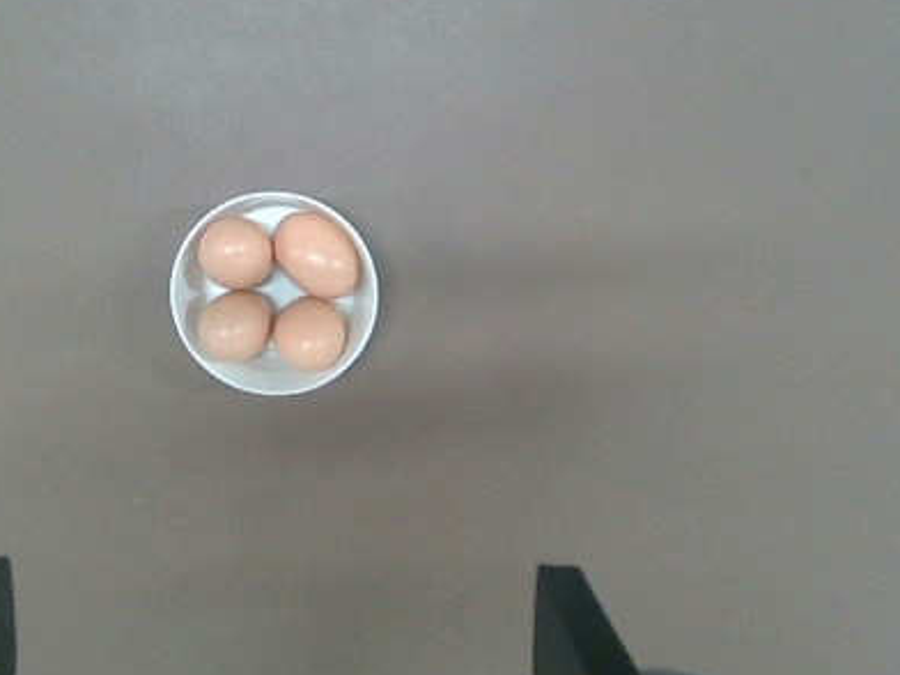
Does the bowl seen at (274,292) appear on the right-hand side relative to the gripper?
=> no
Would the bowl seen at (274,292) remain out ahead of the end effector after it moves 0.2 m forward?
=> yes
